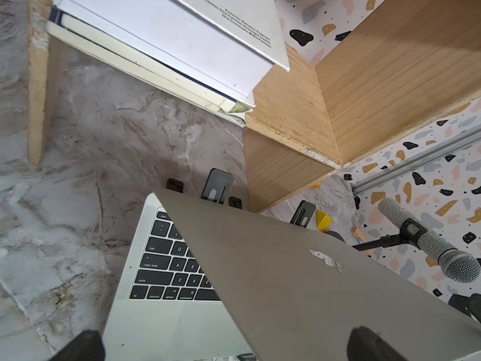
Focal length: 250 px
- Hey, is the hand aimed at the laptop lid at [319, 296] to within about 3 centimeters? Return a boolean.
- False
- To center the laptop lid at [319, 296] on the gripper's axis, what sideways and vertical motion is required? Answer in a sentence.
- In the gripper's own frame, pointing the fingers straight at the laptop lid at [319, 296] calls for a shift of 5.7 centimeters to the right and 3.2 centimeters down.
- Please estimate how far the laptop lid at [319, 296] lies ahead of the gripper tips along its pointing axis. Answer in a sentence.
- The forward distance from the fingertips along the approach axis to the laptop lid at [319, 296] is 5.2 centimeters.
